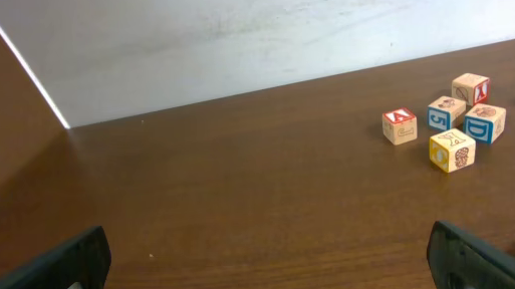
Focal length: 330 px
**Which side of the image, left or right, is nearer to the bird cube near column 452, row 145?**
right

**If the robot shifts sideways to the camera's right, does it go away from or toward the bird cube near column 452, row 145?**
toward

